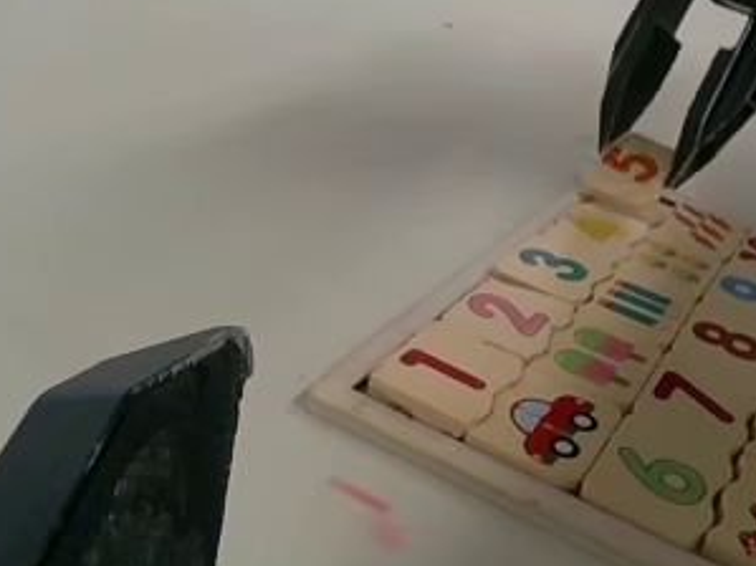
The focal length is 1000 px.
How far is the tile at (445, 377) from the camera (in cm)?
25.0
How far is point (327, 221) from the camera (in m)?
0.30
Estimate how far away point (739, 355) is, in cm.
27.9
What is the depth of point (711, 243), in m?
0.34
